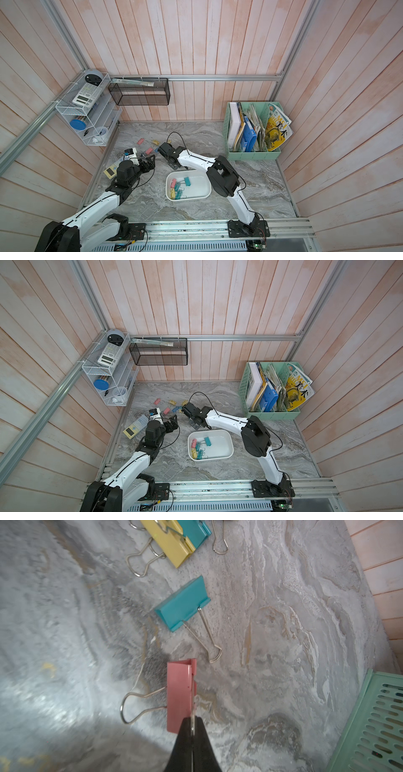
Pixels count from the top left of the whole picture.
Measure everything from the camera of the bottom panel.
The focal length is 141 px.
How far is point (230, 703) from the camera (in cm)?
17.0
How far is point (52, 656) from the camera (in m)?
0.109
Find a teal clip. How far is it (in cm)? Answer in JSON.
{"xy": [182, 603], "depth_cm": 13.2}
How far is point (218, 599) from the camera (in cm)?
15.9
